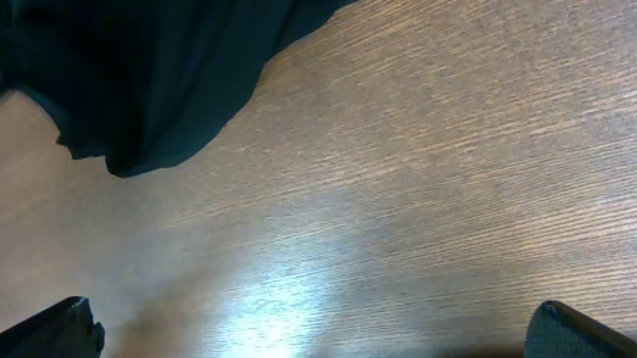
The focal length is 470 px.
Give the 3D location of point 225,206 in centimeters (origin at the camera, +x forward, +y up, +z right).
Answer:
(35.5, -2.0, -7.1)

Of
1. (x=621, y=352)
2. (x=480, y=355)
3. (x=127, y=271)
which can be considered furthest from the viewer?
(x=127, y=271)

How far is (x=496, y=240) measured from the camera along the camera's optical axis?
26.5 cm

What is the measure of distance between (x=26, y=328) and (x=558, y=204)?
0.787ft

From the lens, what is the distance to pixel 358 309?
326mm

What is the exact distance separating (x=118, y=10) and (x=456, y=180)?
25.5 cm

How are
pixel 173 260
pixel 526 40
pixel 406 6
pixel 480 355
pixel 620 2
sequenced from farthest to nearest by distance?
pixel 173 260 > pixel 480 355 > pixel 406 6 > pixel 526 40 > pixel 620 2

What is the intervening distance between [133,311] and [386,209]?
29.5 centimetres

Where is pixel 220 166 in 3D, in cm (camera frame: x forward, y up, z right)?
(34.4, 1.0, -7.2)

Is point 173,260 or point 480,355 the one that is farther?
point 173,260

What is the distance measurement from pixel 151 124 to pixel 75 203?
0.561ft

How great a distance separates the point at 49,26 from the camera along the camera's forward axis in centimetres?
33.8

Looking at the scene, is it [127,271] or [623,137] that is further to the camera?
[127,271]

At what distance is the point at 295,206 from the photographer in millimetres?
323

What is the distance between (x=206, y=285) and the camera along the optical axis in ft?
1.287

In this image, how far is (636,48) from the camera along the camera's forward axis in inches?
8.13

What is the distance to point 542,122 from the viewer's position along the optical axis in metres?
0.234

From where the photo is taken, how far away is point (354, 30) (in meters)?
0.264

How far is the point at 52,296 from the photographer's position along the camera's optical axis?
0.520 metres

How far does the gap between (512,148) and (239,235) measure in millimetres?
205

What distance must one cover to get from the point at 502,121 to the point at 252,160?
0.167m

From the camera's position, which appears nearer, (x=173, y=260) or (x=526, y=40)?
(x=526, y=40)

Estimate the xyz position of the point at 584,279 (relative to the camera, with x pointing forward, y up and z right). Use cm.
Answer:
(25.0, -5.3, 14.0)
